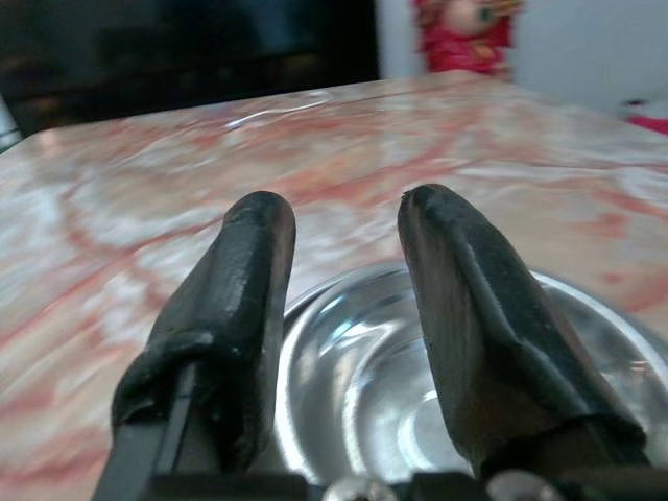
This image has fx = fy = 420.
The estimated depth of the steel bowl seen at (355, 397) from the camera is 182 mm.
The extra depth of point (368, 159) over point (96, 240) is 106 mm.
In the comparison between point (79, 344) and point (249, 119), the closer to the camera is point (79, 344).
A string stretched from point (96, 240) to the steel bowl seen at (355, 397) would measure 305 mm.
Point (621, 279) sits 264 mm from the camera.
